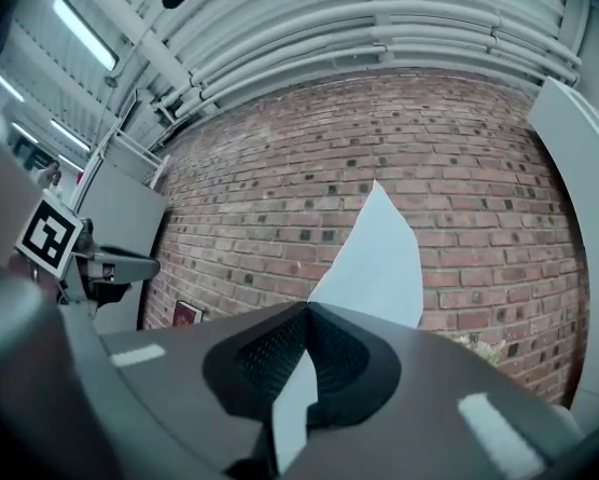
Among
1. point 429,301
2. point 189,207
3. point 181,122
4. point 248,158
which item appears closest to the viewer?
point 429,301

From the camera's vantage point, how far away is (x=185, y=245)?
0.79 metres

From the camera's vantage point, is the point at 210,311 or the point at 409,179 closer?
the point at 409,179

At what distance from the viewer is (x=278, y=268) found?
0.55 m

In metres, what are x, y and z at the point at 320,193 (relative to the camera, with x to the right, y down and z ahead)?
(0.075, -0.167, 0.564)

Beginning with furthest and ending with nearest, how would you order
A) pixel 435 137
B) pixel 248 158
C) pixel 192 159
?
pixel 192 159 > pixel 248 158 > pixel 435 137

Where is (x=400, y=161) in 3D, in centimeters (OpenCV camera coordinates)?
(36.0, -27.5, 47.5)

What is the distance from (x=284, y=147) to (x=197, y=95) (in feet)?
4.09

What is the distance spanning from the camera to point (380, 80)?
2.035 feet

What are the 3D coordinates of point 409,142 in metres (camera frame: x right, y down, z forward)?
(0.422, -0.364, 0.474)

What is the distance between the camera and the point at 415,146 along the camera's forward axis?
0.46 m

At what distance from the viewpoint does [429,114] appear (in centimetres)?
46.2

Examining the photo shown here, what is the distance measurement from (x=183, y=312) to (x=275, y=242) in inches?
20.11

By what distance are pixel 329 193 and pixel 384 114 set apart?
481 mm

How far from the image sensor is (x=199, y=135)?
1241 mm

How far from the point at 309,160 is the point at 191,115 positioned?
164.0cm

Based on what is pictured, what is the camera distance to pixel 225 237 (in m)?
0.68

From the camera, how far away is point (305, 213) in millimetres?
566

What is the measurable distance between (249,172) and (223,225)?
294 mm

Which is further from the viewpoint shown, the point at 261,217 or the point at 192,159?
the point at 192,159

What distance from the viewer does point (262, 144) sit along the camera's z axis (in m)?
0.79

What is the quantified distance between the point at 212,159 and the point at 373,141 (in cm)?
99.6
